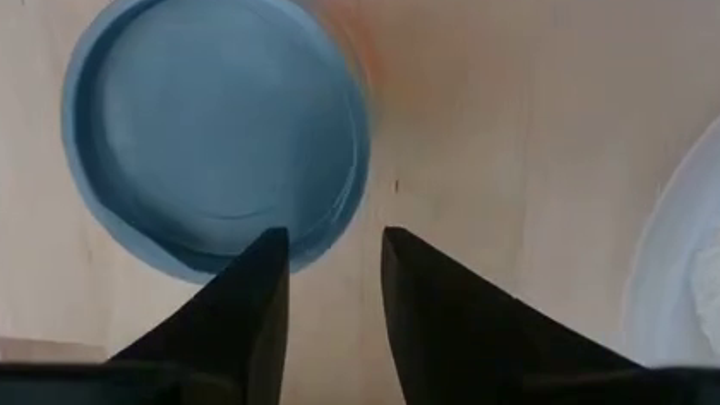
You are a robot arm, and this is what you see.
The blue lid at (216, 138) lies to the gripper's left.
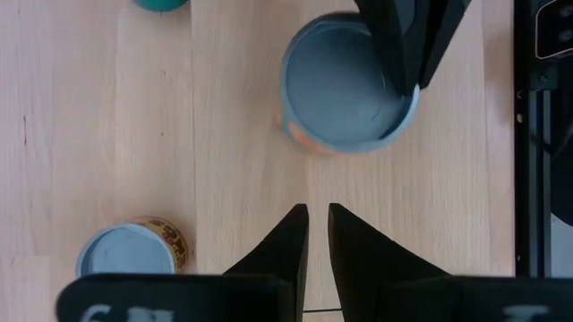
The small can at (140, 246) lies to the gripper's left.
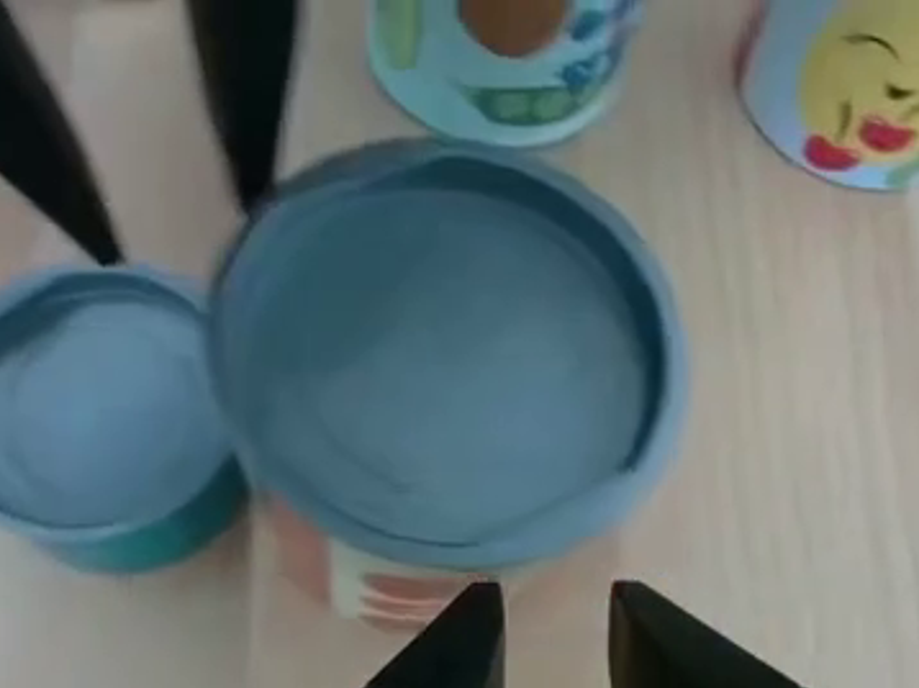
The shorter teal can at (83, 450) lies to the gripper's left.
